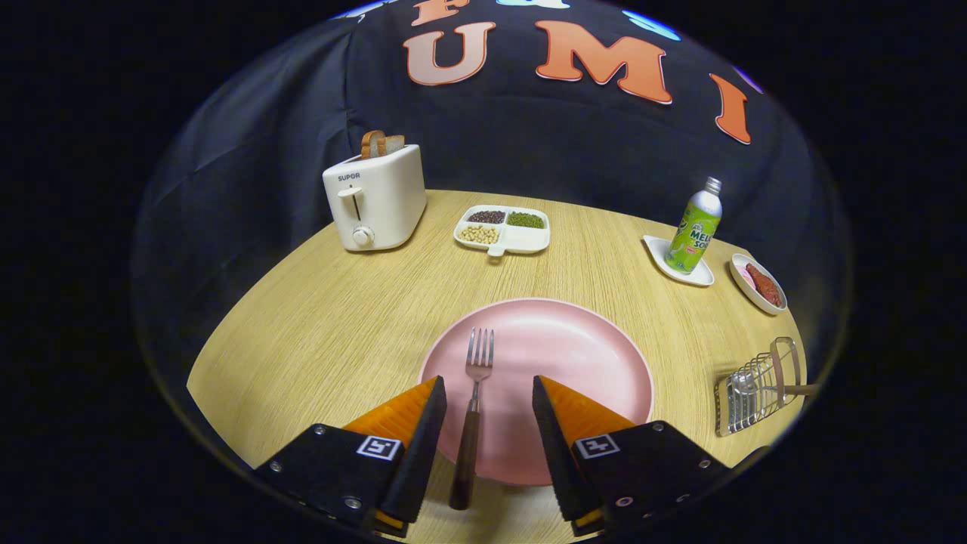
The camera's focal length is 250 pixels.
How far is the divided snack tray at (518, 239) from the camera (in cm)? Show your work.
Physical size ≈ 16.2 cm
Opposite edges: (454, 230), (549, 230)
Apparent size = 549 - 454 = 95 px
Distance from the camera = focal length * physical size / apparent size = 250 * 16.2 / 95 = 42.6 cm
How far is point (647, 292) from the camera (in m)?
0.311
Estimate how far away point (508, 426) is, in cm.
17.0
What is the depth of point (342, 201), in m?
0.298
